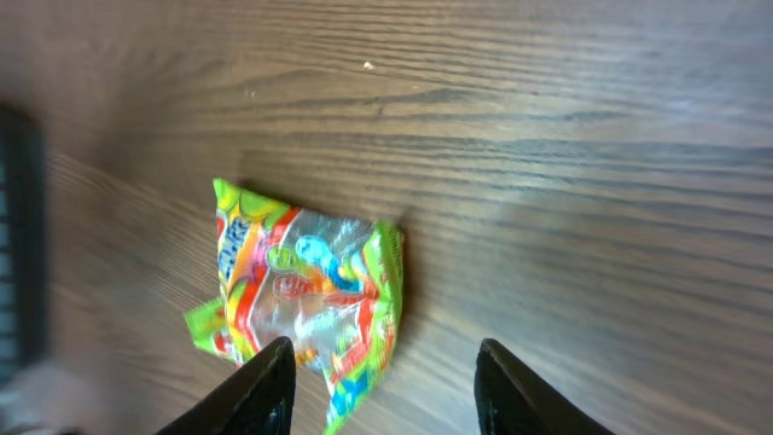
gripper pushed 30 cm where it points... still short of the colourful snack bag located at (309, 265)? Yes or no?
no
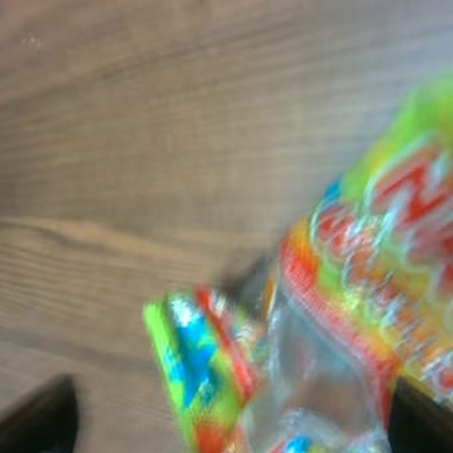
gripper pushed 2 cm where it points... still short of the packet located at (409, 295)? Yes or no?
yes
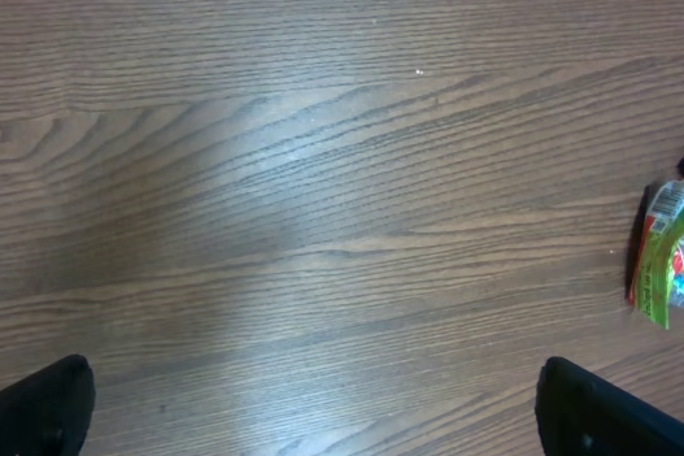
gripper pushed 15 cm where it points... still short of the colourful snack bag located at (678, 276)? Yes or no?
yes
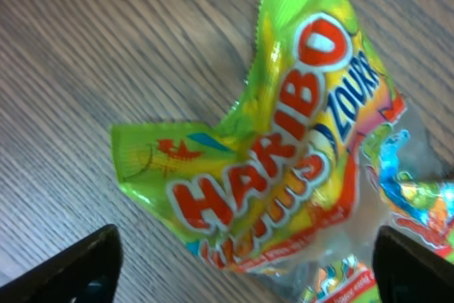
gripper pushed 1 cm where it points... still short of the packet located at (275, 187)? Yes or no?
yes
